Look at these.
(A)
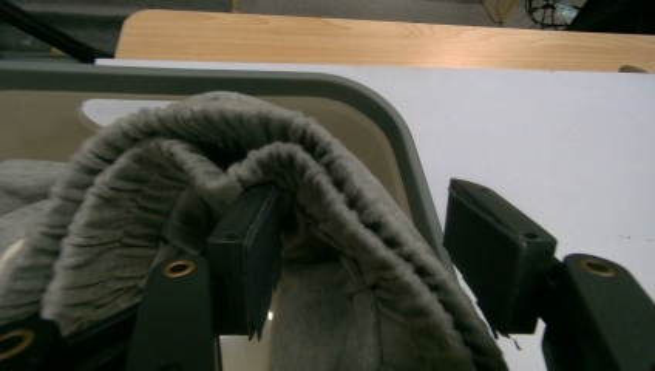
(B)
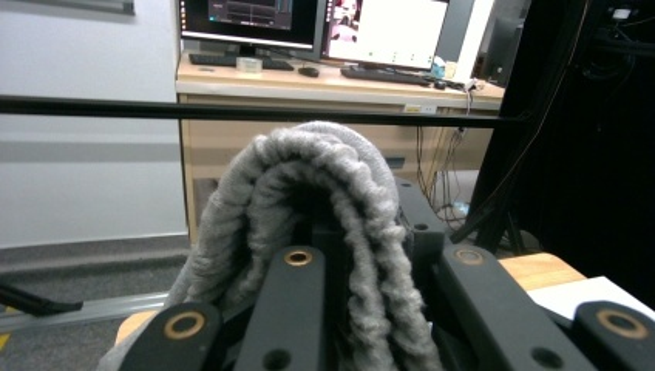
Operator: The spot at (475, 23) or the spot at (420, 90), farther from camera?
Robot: the spot at (475, 23)
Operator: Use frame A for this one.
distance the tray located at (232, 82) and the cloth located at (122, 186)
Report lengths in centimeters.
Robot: 6.6 centimetres
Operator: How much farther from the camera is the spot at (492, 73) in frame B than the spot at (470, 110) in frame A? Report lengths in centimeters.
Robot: 198.3 centimetres
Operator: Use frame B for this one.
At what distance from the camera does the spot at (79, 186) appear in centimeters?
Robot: 119.4 centimetres
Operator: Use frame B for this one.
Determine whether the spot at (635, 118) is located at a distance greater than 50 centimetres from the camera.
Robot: yes
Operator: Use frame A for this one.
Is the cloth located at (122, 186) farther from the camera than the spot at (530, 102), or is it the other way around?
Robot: the spot at (530, 102)
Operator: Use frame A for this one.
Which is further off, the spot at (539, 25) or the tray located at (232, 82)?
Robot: the spot at (539, 25)
